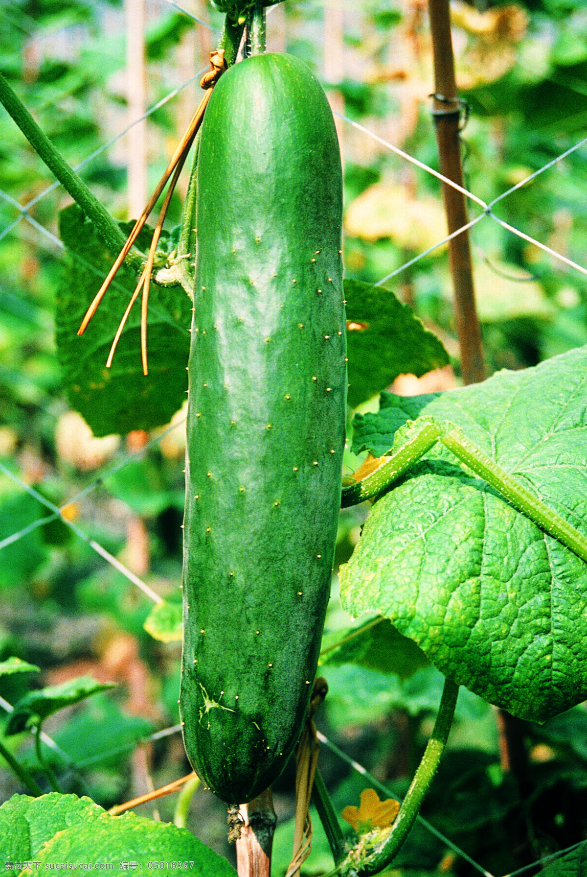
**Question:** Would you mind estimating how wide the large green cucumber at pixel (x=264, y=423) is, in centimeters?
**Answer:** 5.0 cm

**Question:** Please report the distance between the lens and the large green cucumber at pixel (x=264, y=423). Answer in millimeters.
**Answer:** 372 mm

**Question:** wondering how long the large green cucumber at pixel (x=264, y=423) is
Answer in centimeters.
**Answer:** 24.5 cm

